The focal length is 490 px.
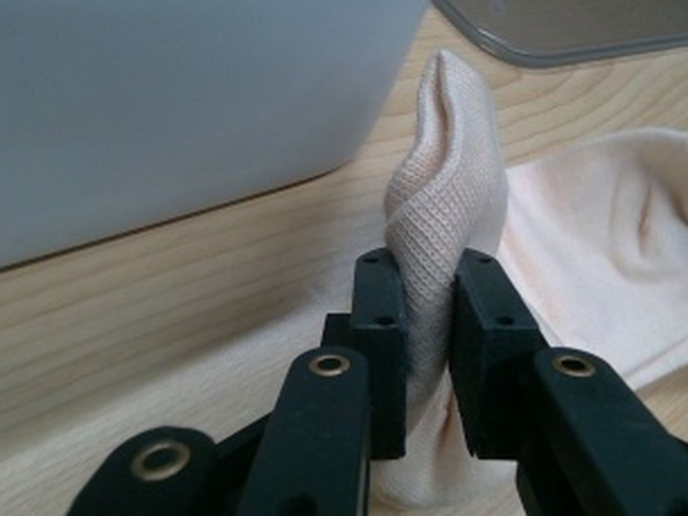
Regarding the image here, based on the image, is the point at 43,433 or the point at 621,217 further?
the point at 621,217

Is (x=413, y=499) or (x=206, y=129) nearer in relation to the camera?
(x=413, y=499)

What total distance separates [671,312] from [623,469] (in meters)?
0.141

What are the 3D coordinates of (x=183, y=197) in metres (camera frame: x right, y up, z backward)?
(-0.044, 0.017, -0.138)

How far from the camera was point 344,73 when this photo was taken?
0.127 m

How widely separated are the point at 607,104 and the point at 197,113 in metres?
0.231

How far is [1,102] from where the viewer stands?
0.087 meters

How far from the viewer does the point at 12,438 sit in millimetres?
108

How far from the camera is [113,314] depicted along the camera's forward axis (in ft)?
0.420

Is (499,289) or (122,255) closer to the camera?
(499,289)

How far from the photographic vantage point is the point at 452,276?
9.5 centimetres

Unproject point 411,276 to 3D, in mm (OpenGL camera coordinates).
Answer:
(14, -4, -96)

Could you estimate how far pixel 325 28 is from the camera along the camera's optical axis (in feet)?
0.362

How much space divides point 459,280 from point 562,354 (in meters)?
0.028

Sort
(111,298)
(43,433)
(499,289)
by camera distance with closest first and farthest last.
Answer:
(499,289) < (43,433) < (111,298)

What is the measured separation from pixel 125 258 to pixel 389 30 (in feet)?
0.303

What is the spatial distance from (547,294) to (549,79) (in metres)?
0.145

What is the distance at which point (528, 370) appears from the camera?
0.234 feet

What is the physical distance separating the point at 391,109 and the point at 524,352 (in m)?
0.152

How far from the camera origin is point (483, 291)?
8.6 centimetres

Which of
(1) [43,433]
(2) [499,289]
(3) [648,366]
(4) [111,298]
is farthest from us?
(3) [648,366]

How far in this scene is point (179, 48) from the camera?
96 millimetres

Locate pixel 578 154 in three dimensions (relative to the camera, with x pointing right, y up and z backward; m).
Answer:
(0.086, 0.038, -0.175)
